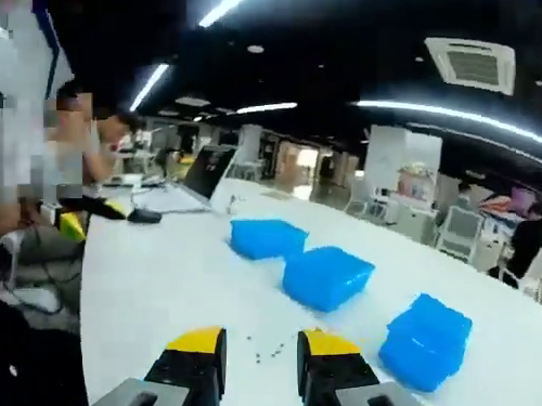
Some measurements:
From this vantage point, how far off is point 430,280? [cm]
approx. 50.5 centimeters
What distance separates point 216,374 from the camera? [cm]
approx. 6.6 centimeters
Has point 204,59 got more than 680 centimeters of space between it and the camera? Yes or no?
no
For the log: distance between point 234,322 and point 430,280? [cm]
approx. 55.5 centimeters
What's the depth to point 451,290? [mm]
approx. 455 millimeters
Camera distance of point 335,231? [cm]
approx. 84.0 centimeters
